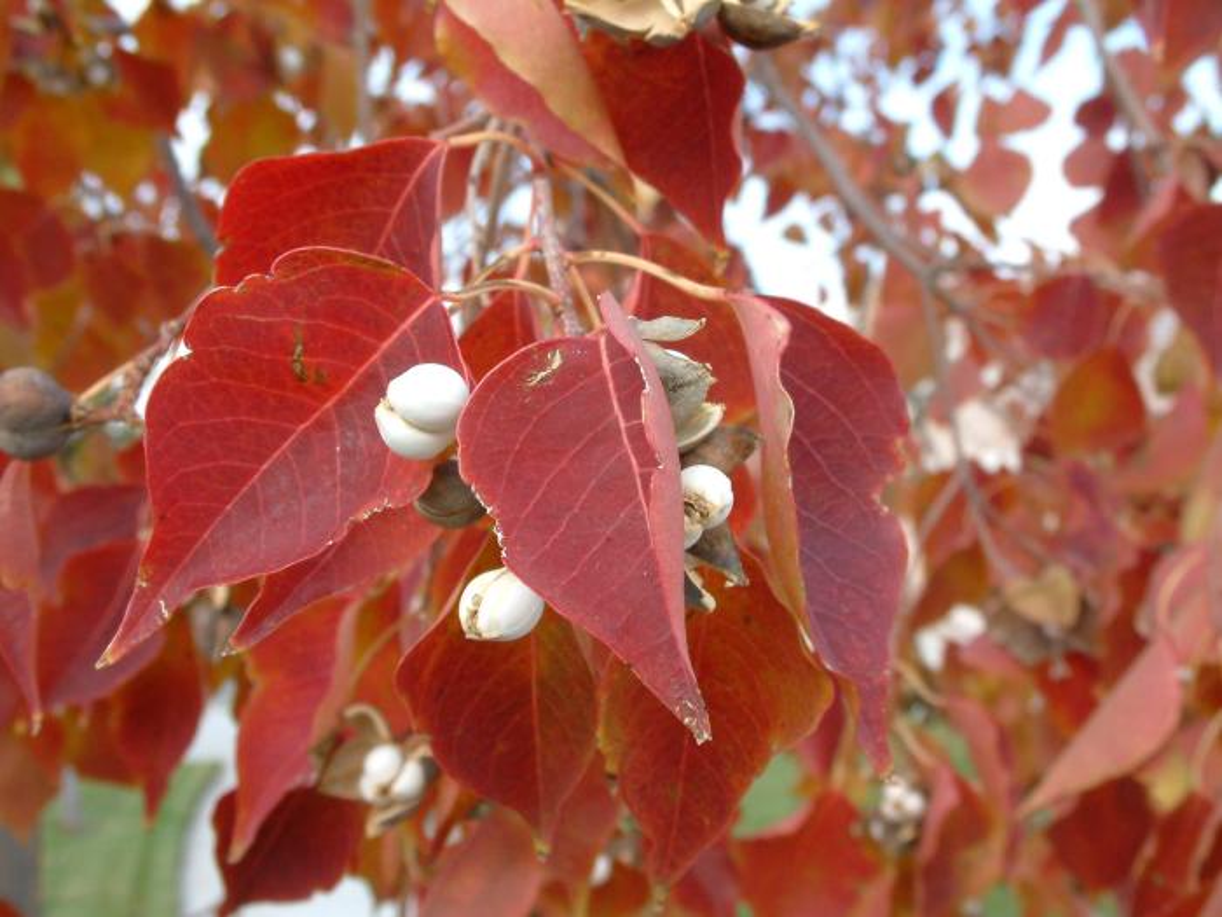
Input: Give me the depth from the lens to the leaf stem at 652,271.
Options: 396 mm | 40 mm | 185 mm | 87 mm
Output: 185 mm
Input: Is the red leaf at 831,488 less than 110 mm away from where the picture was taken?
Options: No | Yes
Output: No
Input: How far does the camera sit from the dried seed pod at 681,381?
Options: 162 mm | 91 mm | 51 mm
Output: 162 mm
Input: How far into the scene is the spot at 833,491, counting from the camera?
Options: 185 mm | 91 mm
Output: 185 mm
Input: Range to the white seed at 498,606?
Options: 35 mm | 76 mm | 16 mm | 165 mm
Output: 165 mm
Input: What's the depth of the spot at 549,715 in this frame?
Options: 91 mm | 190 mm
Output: 190 mm
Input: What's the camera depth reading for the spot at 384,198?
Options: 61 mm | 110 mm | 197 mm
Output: 197 mm
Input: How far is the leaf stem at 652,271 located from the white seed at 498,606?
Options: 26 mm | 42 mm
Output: 42 mm
